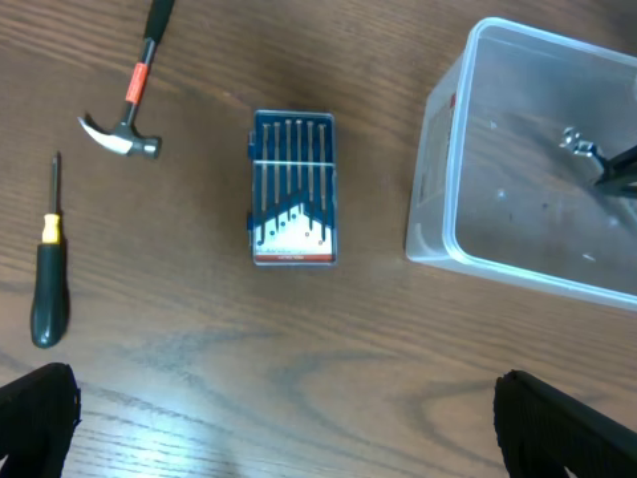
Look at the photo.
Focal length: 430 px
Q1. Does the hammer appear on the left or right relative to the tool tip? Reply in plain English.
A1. Left for the hammer.

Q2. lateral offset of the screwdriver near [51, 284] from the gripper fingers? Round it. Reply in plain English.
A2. Roughly 18 cm to the left for the screwdriver near [51, 284].

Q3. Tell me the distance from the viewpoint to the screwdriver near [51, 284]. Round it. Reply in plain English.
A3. 32 cm.

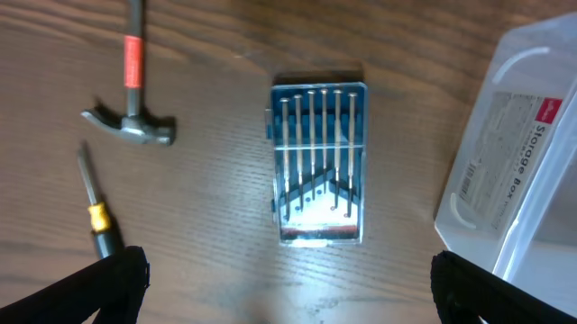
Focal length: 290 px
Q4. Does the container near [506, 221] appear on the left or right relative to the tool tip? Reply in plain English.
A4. Right for the container near [506, 221].

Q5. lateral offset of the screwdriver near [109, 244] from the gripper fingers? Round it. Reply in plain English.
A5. Roughly 16 cm to the left for the screwdriver near [109, 244].

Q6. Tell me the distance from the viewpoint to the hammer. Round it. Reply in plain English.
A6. 22 cm.

